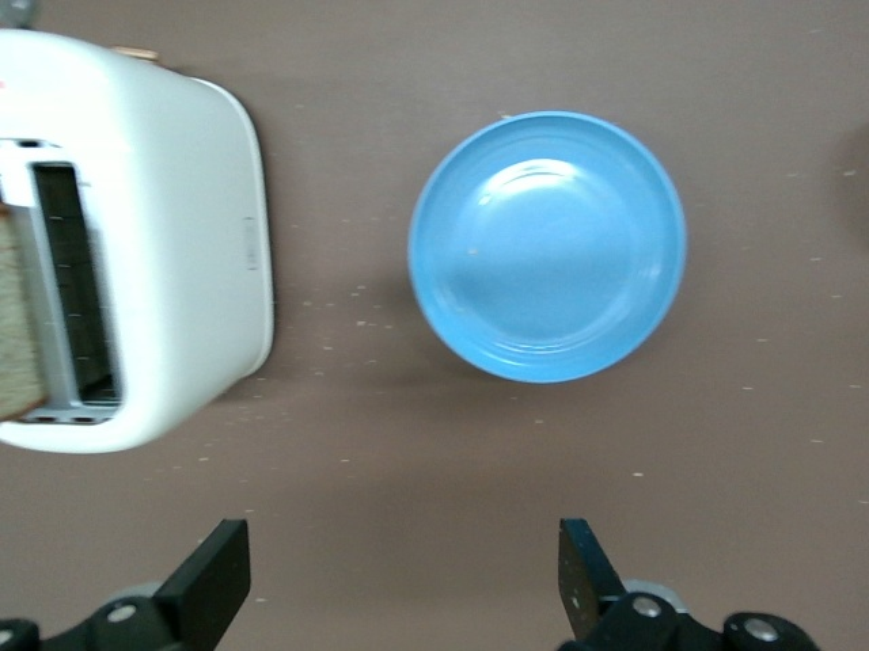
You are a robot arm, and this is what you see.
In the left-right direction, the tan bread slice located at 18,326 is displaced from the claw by 8.3 inches left.
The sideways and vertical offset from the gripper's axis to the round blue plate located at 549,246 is 3.7 inches right and 4.2 inches up.
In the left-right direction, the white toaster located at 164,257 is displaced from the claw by 5.3 inches left.
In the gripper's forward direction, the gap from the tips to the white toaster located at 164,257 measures 4.8 inches.
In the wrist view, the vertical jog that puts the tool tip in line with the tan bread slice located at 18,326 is 2.2 inches up.
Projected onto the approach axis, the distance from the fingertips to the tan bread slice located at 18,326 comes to 4.5 inches.
